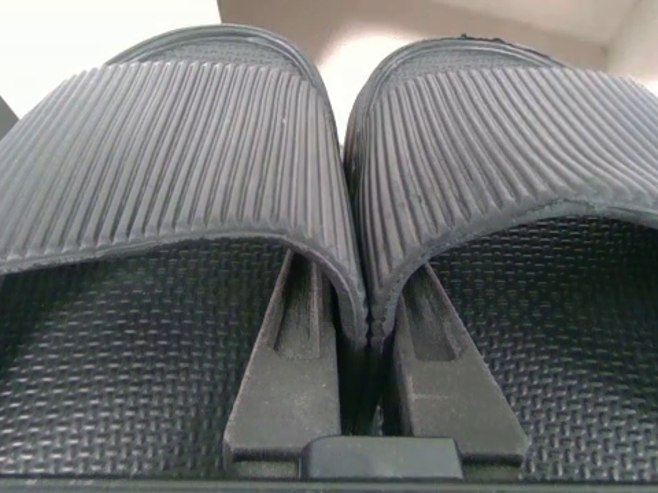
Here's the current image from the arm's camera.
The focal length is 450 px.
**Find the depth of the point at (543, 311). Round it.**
12 centimetres

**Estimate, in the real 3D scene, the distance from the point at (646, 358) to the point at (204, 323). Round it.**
11 centimetres

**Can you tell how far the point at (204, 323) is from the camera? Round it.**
11 centimetres

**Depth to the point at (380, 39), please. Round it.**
58 centimetres

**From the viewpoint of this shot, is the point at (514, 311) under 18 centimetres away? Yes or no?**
yes

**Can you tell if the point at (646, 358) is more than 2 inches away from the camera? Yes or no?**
yes

